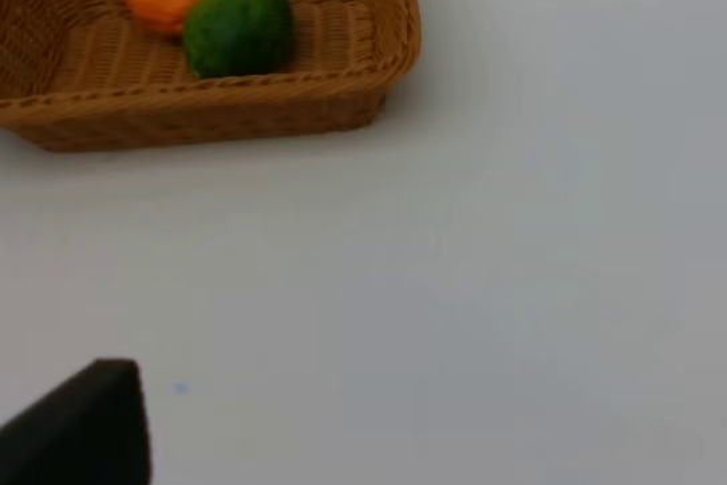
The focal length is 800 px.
Q: Quick sanity check: is the green lime located at (238, 26) closer than 12 inches to the end effector tips?
A: no
Q: Can you confirm the light tan basket located at (81, 115) lies to the right of the end effector?
A: no
Q: How much farther forward along the gripper's pointing direction is the light tan basket located at (81, 115) than the fingertips, in inches? Leave out the unit.
A: 14.3
